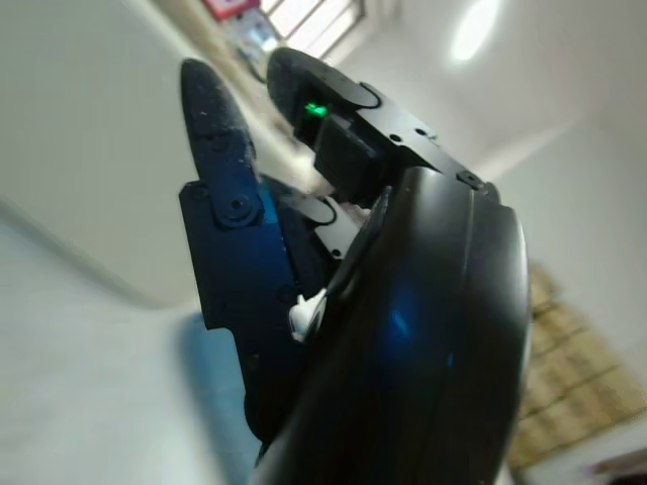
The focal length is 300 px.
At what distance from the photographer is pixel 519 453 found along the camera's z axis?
2955 millimetres

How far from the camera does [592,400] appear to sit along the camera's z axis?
2.636 meters

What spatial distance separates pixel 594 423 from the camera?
2.629m

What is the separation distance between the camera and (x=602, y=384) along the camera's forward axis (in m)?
2.606

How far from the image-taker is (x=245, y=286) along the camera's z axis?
71mm

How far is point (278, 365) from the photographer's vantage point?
6.7 cm
